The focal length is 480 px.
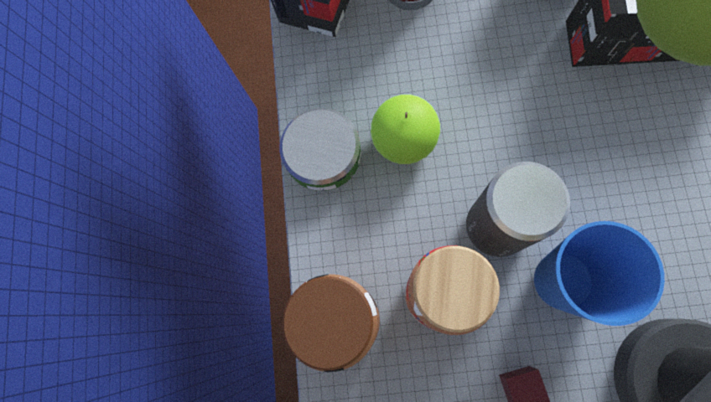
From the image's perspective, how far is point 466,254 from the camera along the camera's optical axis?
0.374 m

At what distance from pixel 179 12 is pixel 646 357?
87.7 centimetres

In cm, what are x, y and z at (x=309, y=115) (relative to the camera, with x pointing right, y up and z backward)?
(-4.8, 9.0, -51.3)

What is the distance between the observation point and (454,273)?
37.1cm

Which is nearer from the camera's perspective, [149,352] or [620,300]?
[620,300]

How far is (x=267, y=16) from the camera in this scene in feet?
4.839

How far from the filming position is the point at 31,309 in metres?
0.429

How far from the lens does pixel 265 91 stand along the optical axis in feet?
4.652

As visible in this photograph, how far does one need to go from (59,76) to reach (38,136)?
0.081 meters

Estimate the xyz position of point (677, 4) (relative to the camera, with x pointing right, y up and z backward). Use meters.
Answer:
(0.140, 0.086, -0.211)

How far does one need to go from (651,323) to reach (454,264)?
231mm

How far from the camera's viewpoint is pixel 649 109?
52.4cm

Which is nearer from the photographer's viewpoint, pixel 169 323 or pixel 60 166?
pixel 60 166

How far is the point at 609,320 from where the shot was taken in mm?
386

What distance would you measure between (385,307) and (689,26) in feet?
1.179

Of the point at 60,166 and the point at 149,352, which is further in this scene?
the point at 149,352

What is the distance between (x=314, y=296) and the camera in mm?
400
